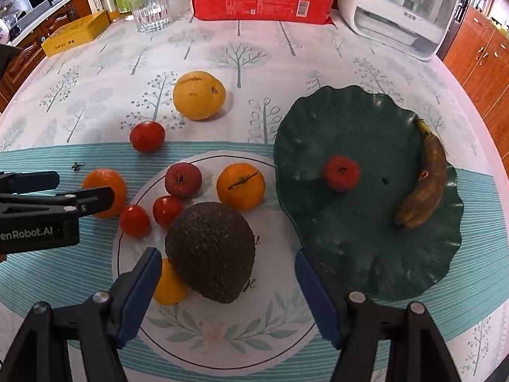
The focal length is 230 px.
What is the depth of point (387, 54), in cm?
32.5
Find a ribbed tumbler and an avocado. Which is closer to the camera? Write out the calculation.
Ribbed tumbler: pixel (151, 13), depth ~ 33.8 cm
Avocado: pixel (211, 251), depth ~ 13.5 cm
Compare the depths: 13.5 < 33.8
Closer: avocado
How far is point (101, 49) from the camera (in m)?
0.355
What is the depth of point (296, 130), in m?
0.210
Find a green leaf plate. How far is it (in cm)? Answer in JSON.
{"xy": [358, 262], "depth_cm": 15.9}
